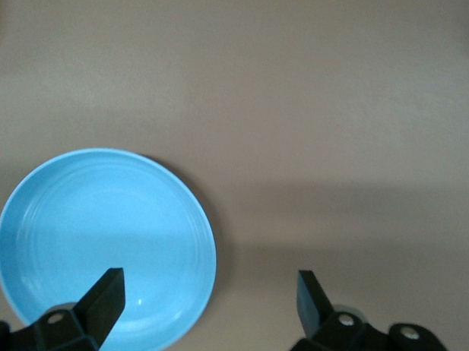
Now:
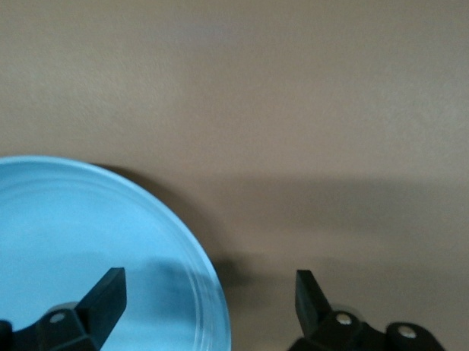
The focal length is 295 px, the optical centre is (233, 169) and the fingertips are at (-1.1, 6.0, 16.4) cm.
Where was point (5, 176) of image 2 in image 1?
[72, 163]
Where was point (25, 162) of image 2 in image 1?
[87, 152]
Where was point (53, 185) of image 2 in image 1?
[107, 169]
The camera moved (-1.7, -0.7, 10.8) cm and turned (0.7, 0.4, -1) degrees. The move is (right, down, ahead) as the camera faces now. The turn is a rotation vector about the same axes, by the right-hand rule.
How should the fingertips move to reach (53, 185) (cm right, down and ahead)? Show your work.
In image 1: (107, 169)
Lens distortion: small
Corrected for the turn = (107, 169) rotated by (-0.7, -0.4, 1) degrees = (105, 170)
Shift in x = 105 - 53 = 52 px
Pixels from centre = 105 - 233 = -128 px
Depth = (focal length * move right - pixels from centre * move ahead) / shift = (295 * (-1.7) - (-128) * 10.8) / 52 = (-501.5 - (-1382.4)) / 52 = 880.9 / 52 = 16.9 cm
Right of the camera = (x - centre x) * depth / focal length = (53 - 233) * 16.9 / 295 = -10.3 cm
Down from the camera = (y - centre y) * depth / focal length = (185 - 169) * 16.9 / 295 = 0.9 cm
From the fingertips = (right, down, depth) - fingertips = (-10.3, 0.9, 16.9) - (-1.1, 6.0, 16.4) = (-9.2, -5.1, 0.5) cm
Between the fingers? no
